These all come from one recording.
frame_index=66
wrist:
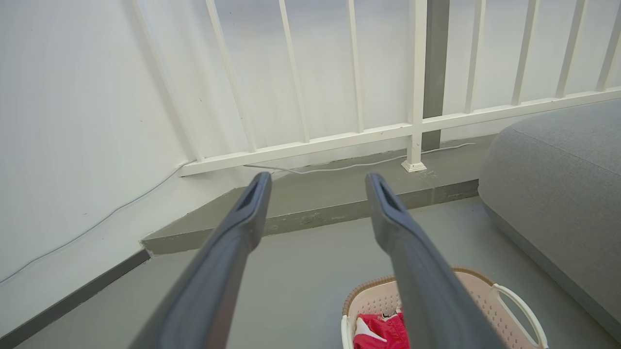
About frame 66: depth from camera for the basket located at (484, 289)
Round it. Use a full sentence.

The basket located at (484, 289) lies at roughly 42 centimeters from the camera.

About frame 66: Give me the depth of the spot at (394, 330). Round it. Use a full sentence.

Along the camera's viewing axis, the spot at (394, 330) is 42 centimeters out.

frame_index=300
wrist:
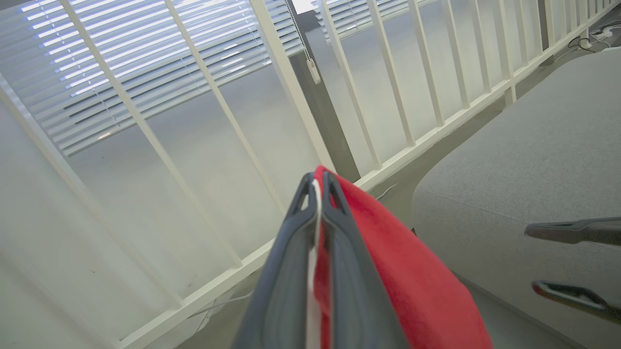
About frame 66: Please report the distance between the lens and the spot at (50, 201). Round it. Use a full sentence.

From where the picture was taken, the spot at (50, 201) is about 59 centimeters away.

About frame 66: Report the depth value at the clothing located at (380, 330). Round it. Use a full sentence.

The clothing located at (380, 330) is at a depth of 42 centimeters.

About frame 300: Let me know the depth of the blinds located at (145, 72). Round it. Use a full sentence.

The camera sees the blinds located at (145, 72) at a depth of 59 centimeters.

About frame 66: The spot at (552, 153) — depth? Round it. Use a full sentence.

The distance from the camera to the spot at (552, 153) is 45 centimeters.

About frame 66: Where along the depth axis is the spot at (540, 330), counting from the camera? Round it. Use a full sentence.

Looking through the camera, the spot at (540, 330) is about 32 centimeters away.

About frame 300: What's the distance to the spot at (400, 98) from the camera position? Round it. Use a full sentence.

From where the picture was taken, the spot at (400, 98) is about 89 centimeters away.

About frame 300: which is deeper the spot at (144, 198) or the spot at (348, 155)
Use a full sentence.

Out of the spot at (144, 198) and the spot at (348, 155), the one further from the camera is the spot at (348, 155).

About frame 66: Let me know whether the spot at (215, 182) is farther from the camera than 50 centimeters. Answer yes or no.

yes

